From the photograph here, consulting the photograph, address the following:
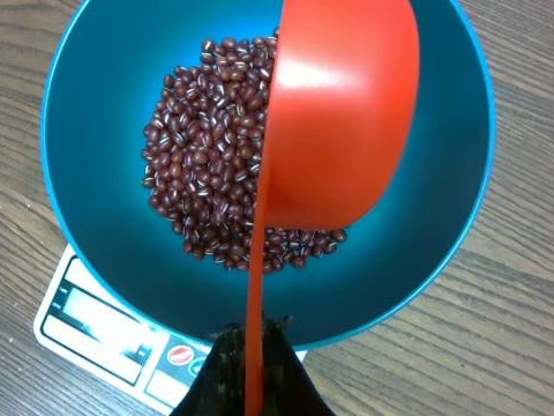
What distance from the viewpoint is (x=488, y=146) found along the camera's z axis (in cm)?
13.2

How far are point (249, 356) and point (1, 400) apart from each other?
0.829ft

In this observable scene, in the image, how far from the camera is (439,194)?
0.154 meters

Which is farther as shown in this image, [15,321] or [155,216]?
[15,321]

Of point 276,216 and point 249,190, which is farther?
point 249,190

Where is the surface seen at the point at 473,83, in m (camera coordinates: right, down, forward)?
(0.071, -0.045, 0.137)

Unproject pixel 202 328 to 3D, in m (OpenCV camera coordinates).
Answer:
(-0.028, 0.045, 0.139)

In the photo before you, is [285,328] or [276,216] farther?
[285,328]

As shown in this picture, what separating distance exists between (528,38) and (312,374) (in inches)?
9.88

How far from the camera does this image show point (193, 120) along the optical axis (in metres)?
0.185

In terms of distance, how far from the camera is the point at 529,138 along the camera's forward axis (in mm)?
238

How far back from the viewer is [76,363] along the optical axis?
0.715 ft

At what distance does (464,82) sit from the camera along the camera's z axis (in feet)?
0.463

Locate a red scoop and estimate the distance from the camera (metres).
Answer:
(339,116), 0.097 metres

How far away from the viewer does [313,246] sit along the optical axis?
189 mm

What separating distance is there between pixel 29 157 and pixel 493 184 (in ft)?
0.981

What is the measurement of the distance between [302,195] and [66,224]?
9.0 centimetres

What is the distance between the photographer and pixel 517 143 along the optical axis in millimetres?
238
